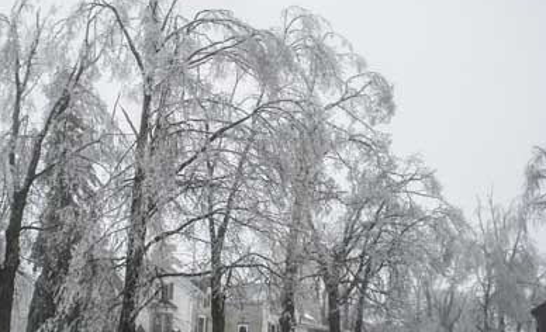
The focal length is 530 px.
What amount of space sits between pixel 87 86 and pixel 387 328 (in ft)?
52.8

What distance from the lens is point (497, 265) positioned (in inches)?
1680

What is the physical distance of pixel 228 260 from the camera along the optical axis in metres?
13.8

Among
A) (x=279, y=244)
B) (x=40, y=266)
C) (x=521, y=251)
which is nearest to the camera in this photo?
(x=279, y=244)

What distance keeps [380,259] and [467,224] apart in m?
5.15

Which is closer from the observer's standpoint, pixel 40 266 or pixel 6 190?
pixel 6 190

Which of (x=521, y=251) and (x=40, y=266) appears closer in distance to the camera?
(x=40, y=266)

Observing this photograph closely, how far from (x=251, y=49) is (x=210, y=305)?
883 cm

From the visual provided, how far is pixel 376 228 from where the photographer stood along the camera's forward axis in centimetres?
2182

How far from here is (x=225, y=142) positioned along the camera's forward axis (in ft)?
41.3

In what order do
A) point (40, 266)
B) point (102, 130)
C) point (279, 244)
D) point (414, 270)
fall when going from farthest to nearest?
1. point (414, 270)
2. point (40, 266)
3. point (102, 130)
4. point (279, 244)

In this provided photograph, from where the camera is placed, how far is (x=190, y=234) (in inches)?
505

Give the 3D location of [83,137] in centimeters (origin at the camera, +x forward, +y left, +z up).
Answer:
(1411, 521, 78)

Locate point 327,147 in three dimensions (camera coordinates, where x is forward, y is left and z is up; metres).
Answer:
(13.88, -1.34, 0.50)

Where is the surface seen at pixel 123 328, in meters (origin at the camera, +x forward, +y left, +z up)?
(12.42, 3.52, -3.81)

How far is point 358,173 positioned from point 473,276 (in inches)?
1338

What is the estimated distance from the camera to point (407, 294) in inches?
887

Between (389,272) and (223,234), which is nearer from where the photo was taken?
(223,234)

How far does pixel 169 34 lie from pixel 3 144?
5879 millimetres

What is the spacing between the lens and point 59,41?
13695 millimetres

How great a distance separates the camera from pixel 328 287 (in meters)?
19.0

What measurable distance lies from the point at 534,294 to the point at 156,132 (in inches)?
1947

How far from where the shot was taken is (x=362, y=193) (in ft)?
70.9
